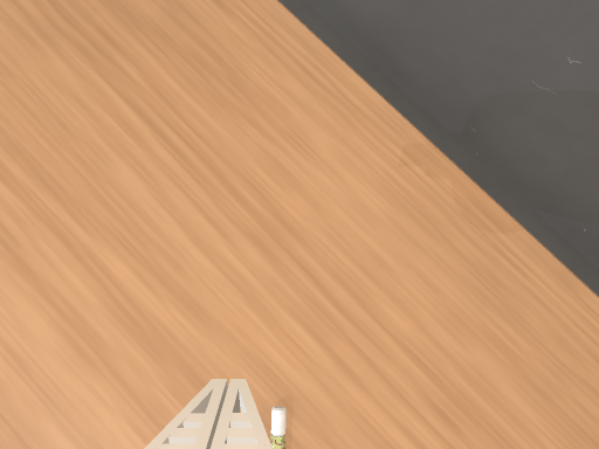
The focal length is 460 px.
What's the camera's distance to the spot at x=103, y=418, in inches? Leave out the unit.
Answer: 10.0
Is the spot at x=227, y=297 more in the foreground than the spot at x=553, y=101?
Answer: no
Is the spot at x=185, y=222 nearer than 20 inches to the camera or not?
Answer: yes
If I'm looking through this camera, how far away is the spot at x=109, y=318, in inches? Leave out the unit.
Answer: 10.4
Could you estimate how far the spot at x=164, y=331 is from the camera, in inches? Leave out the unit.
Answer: 10.4
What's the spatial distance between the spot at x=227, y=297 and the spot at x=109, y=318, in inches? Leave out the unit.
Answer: 2.7
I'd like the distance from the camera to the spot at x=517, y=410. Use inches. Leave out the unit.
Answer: 10.4
